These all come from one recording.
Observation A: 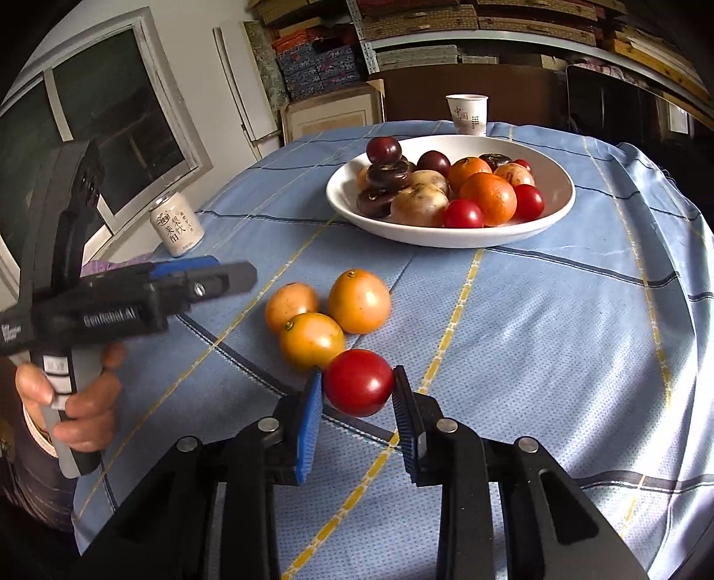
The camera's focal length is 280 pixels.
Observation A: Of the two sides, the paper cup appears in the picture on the right.
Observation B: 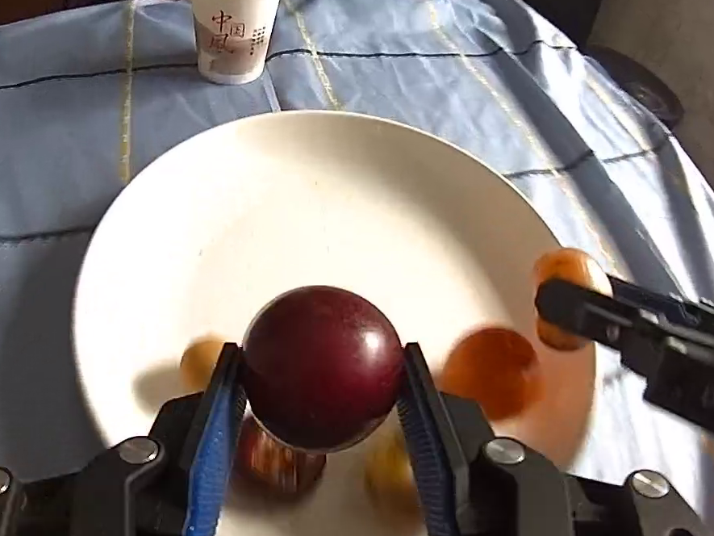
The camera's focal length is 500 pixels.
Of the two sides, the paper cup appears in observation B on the left.
